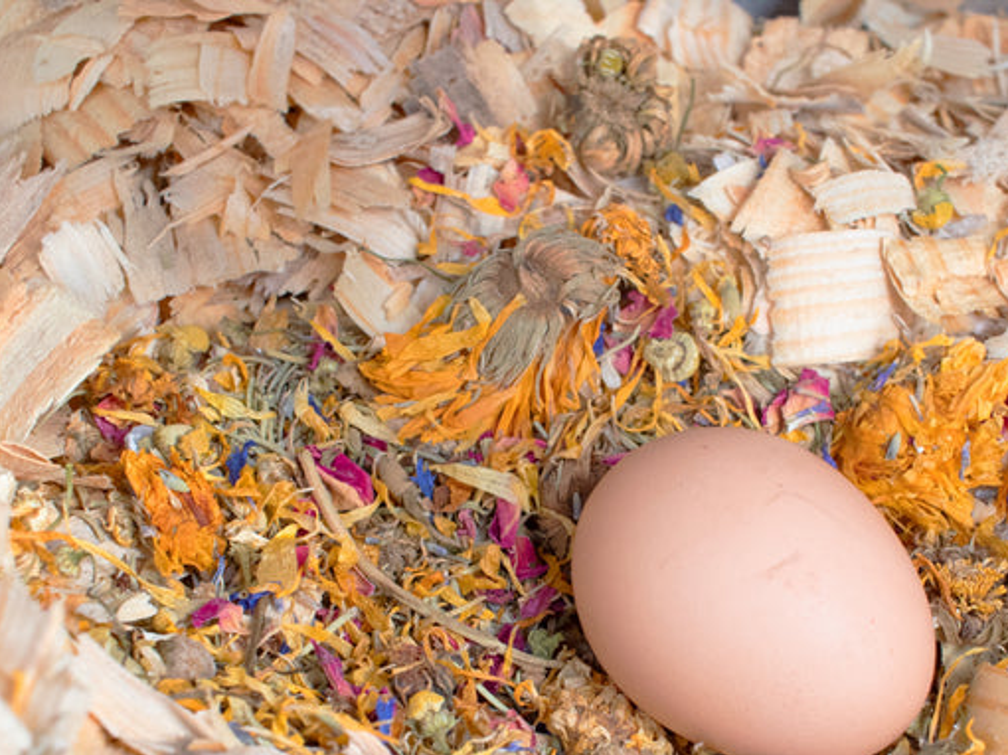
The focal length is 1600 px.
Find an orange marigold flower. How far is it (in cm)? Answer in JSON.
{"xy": [929, 433], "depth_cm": 24.1}
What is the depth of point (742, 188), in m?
0.265
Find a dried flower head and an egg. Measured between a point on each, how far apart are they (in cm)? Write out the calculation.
Dried flower head: pixel (503, 342), depth ~ 24.4 cm
Egg: pixel (754, 597), depth ~ 21.4 cm
Gap across the image ~ 5.1 cm
Depth gap = 24.4 - 21.4 = 3.0 cm
Total distance = sqrt(gap across the image**2 + depth gap**2) = sqrt(5.1**2 + 3.0**2) = 5.9 cm
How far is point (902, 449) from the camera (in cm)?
24.2
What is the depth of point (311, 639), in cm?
22.7
